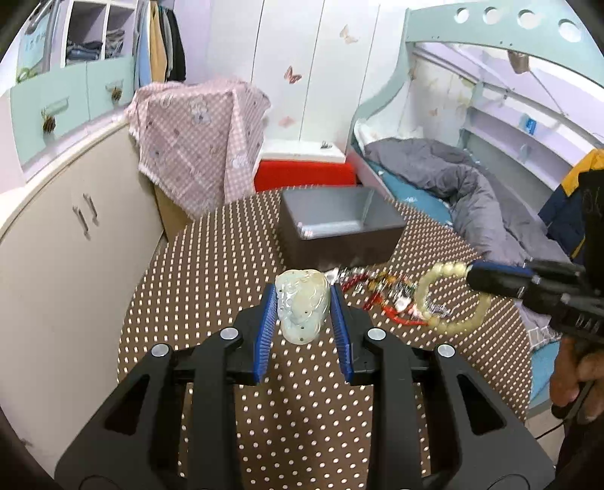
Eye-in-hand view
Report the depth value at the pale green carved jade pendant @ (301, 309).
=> 0.113m.
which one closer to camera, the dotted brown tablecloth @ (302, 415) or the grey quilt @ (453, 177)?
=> The dotted brown tablecloth.
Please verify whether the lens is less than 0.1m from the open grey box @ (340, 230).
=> No.
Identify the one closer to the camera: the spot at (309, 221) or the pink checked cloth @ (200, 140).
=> The spot at (309, 221).
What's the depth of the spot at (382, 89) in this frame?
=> 1.425m.
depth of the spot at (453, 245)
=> 0.361m.
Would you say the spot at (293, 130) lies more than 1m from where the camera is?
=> Yes.
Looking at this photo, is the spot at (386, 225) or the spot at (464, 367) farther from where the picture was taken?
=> The spot at (386, 225).
